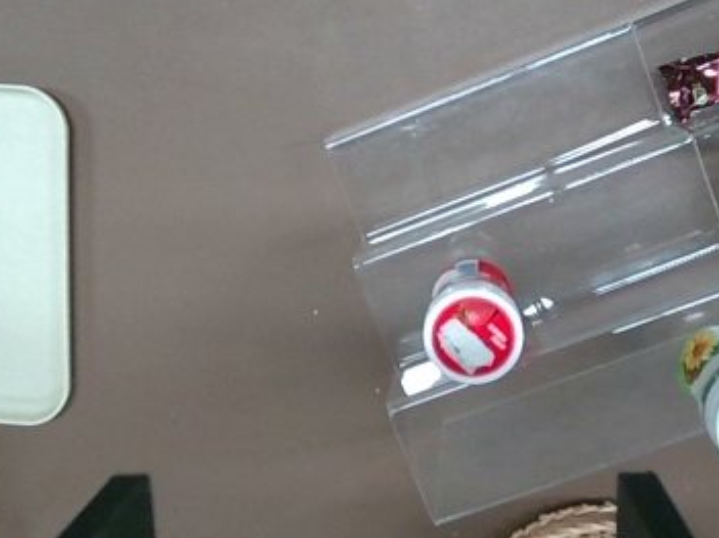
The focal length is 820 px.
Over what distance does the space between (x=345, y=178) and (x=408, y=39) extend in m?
0.11

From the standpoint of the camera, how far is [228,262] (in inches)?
23.99

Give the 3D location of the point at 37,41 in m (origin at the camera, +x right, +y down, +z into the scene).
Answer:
(-0.228, -0.163, 0.599)

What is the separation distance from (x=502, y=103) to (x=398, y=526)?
329 mm

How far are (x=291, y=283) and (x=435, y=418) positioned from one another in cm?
14.2

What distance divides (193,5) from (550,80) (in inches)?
10.04

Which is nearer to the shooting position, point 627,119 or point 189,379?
point 627,119

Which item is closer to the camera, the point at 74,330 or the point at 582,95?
the point at 582,95

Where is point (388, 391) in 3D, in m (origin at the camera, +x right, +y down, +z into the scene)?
(0.022, 0.091, 0.612)

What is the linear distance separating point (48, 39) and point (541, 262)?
1.267ft

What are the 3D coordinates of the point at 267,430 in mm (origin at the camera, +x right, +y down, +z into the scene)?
(-68, 121, 635)

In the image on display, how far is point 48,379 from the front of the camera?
652 millimetres

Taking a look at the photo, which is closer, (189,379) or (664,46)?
(664,46)

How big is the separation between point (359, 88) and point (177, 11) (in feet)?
0.46

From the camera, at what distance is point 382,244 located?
0.58m

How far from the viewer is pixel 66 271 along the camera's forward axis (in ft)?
2.07

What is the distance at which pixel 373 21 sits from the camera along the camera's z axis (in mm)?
556

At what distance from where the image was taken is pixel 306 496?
25.26 inches

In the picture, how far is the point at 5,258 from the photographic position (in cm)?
63.9

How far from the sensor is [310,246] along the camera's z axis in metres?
0.60

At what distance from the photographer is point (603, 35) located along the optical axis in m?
0.53
